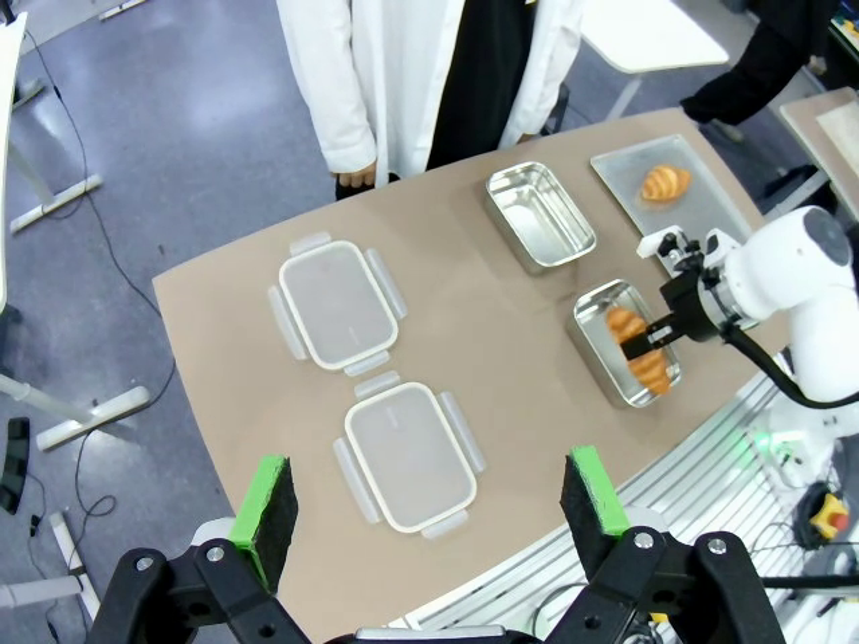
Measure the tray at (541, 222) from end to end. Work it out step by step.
Physical span: about 18.5 cm
Endpoints: (507, 170), (567, 262)
Apparent span = sqrt((567 - 507)^2 + (262 - 170)^2) = 110 px
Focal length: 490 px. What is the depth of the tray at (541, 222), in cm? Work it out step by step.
Distance = focal length * physical span / apparent span = 490 * 18.5 / 110 = 82.4 cm
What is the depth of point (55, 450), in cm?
128.6
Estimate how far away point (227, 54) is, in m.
2.016
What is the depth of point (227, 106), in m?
1.886
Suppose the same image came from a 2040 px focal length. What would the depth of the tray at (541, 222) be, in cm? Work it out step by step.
Distance = focal length * physical span / apparent span = 2040 * 18.5 / 110 = 343.1 cm
